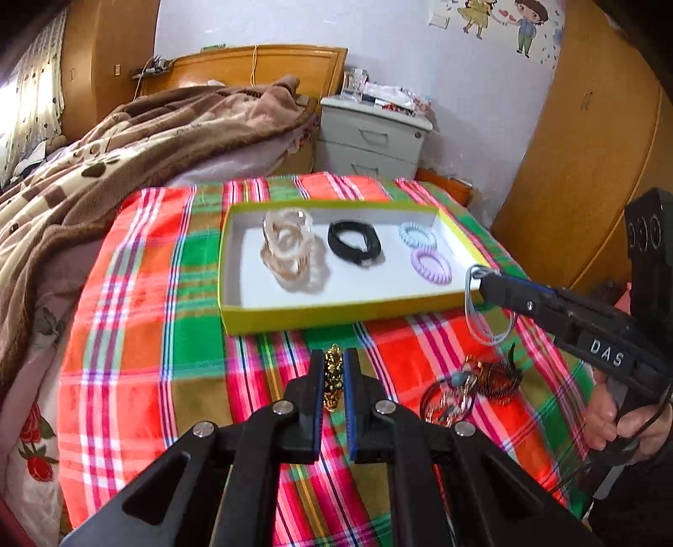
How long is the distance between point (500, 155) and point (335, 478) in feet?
5.031

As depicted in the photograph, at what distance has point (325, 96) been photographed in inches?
38.85

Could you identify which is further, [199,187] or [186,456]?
[199,187]

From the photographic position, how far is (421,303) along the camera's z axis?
21.8cm

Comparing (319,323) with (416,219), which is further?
(416,219)

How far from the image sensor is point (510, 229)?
110.4 cm

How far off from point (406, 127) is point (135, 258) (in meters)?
0.881

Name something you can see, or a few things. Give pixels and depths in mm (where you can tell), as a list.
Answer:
- gold chain (333, 379)
- brown blanket (126, 139)
- shallow yellow-green box (294, 314): 187 mm
- grey nightstand (374, 135): 792 mm

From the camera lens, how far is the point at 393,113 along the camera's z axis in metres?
0.728

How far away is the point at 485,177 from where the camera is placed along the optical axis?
1154mm

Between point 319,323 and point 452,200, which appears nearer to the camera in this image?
point 319,323

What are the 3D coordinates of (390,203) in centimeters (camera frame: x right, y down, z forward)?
(7.4, -11.0, 31.4)

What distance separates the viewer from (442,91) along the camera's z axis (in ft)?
3.044

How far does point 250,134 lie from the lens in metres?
0.538

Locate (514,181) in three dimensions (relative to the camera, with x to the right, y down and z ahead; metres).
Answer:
(1.020, -0.607, 1.095)

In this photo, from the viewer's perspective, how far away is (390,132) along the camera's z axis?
0.773 metres

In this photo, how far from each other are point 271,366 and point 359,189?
298mm

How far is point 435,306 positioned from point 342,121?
32.33 inches
